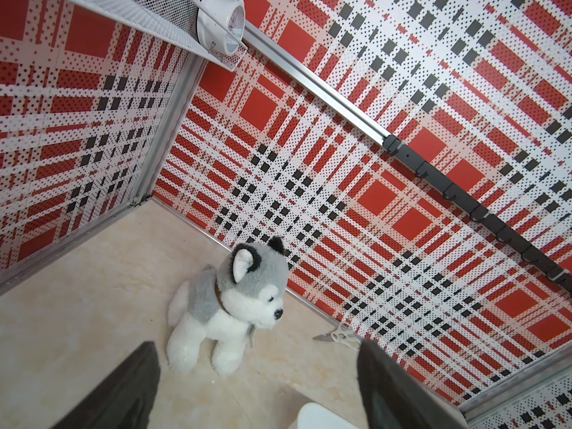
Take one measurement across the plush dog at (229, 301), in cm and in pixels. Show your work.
True span ≈ 24.9 cm
Edges: (172, 368), (282, 242)
Span in pixels = √((282 − 172)² + (368 − 242)²) = 167 px
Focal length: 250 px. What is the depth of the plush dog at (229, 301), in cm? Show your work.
Distance from the camera = focal length × true span ÷ span in pixels = 250 × 24.9 ÷ 167 = 37.3 cm
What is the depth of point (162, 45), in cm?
45.0
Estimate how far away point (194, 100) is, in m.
0.611
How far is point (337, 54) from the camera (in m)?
0.529
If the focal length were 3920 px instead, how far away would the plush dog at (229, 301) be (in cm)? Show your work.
Distance from the camera = focal length × true span ÷ span in pixels = 3920 × 24.9 ÷ 167 = 584.5 cm
